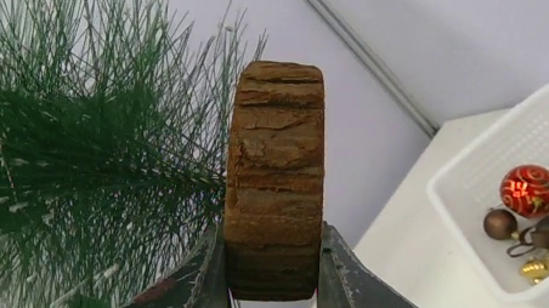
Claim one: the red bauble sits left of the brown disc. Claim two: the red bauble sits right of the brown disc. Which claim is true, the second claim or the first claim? the second claim
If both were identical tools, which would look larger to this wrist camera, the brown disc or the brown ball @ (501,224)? the brown disc
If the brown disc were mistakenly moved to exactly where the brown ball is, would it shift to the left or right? right
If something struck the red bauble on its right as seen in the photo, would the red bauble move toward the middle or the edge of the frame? the middle
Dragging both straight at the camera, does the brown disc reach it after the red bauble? no
